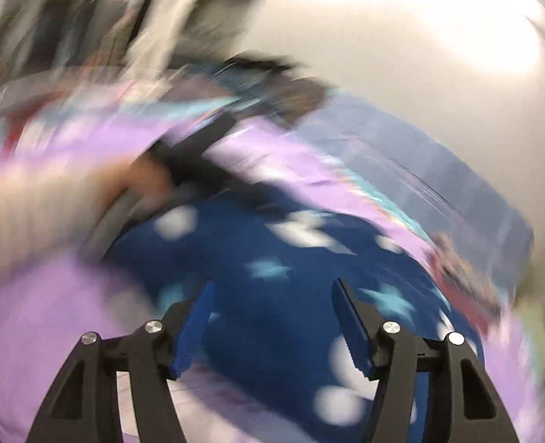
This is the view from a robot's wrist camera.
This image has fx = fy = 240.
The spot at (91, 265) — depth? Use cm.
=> Around 16.2 cm
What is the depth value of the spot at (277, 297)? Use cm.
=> Around 16.0 cm
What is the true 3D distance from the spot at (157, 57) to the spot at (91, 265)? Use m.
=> Around 3.264 m
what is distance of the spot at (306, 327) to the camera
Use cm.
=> Around 15.0 cm
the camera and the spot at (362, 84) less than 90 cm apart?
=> No
